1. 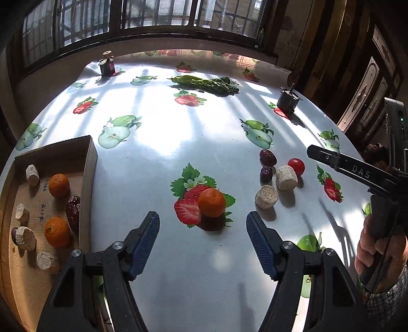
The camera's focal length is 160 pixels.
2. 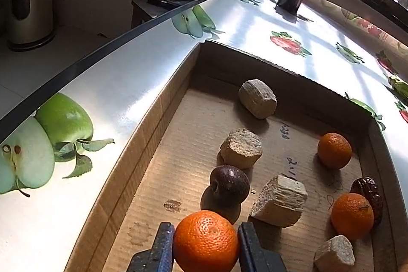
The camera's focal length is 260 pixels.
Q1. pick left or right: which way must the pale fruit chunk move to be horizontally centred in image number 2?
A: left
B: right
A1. A: left

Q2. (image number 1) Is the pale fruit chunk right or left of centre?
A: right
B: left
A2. A: right

